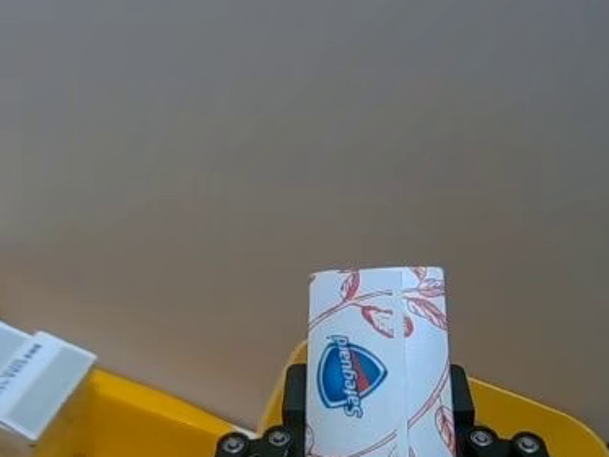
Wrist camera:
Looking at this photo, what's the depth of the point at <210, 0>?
I'd say 304mm.
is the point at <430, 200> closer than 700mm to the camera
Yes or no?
yes
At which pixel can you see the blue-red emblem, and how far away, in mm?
<344, 376>, 148mm
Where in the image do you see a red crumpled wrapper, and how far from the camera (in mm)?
There isn't a red crumpled wrapper in this view.
